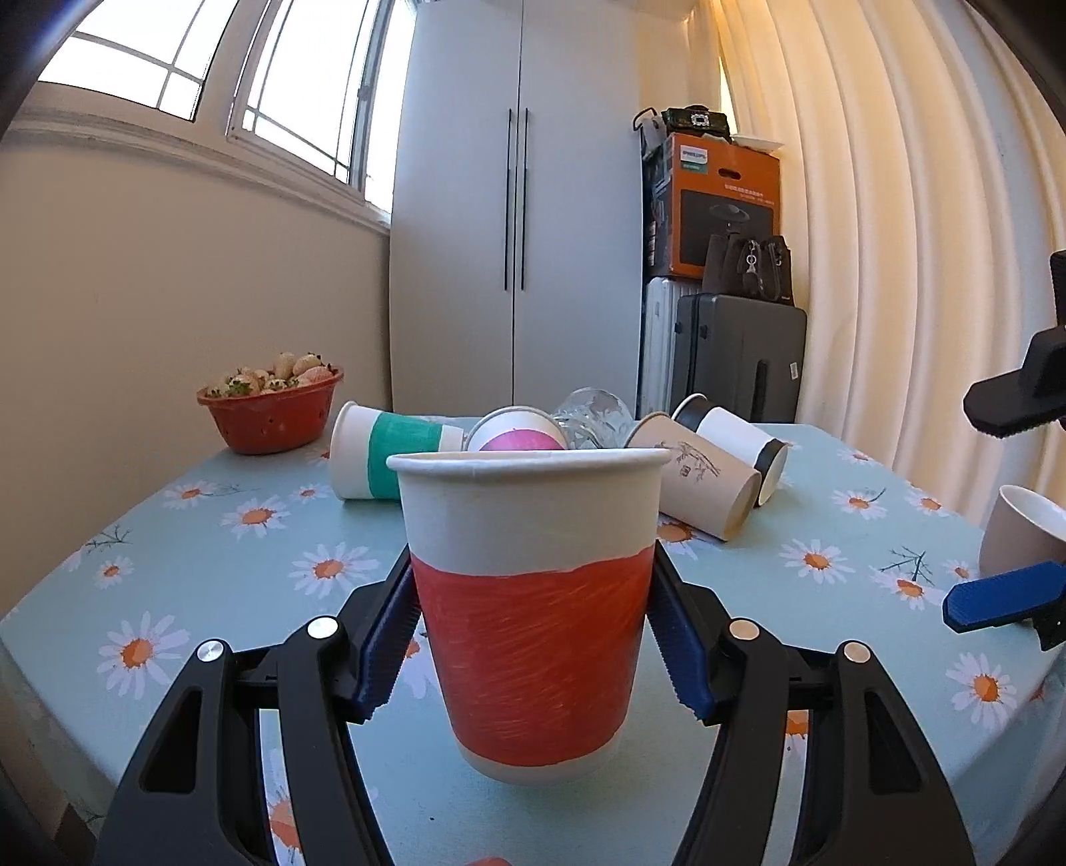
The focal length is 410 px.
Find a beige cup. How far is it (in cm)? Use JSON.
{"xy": [708, 488], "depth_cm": 23.9}
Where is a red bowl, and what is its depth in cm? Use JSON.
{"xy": [272, 422], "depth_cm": 35.9}
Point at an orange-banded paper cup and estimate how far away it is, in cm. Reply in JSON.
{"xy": [531, 548], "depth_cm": 7.3}
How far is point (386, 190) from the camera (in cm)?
139.3
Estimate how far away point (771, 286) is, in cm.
104.1
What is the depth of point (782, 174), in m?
1.042
